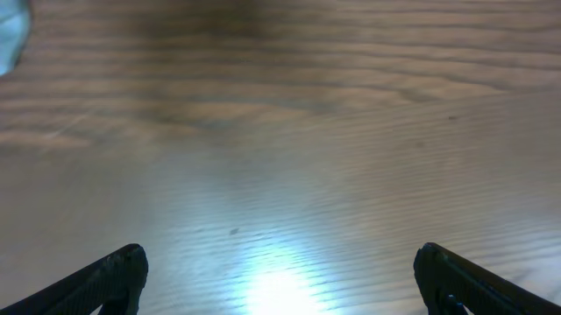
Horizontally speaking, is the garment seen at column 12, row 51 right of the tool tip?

no

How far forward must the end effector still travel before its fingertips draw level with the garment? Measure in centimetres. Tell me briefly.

The garment is 12cm ahead.

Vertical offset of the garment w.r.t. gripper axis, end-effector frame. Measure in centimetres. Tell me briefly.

The garment is 5cm up.

